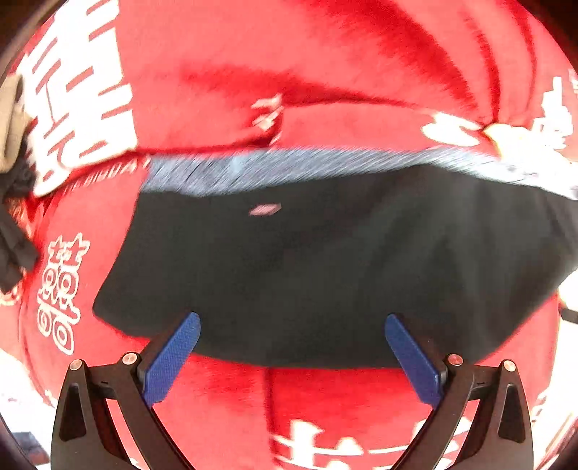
distance camera to the surface at <356, 274> (millimetres) = 164
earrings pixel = Not found.
lens-to-red blanket at pixel <217, 90> distance (millimetres) = 223
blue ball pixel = Blue ball not visible.
the dark navy pants at pixel <325, 260> depth estimate (millimetres) = 173
